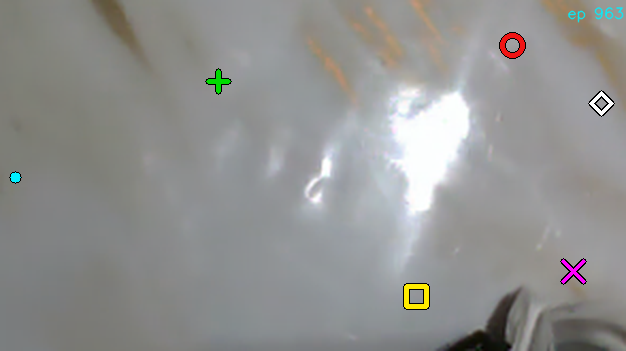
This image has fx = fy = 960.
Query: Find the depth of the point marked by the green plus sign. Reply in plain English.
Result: The depth at the point marked by the green plus sign is 31.7 cm.
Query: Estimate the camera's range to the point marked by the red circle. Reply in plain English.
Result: The camera is separated from the point marked by the red circle by 31.7 cm.
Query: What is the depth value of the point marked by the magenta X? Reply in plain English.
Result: The distance from the camera to the point marked by the magenta X is 30.9 cm.
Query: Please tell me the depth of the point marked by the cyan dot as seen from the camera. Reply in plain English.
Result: The camera is separated from the point marked by the cyan dot by 31.4 cm.
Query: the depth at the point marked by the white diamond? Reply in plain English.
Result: In this image, the depth of the point marked by the white diamond is roughly 31.5 cm.
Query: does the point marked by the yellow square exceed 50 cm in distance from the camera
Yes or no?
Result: no
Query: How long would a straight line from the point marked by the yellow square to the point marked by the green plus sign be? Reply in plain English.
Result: The direct distance between the point marked by the yellow square and the point marked by the green plus sign works out to 9.5 cm.
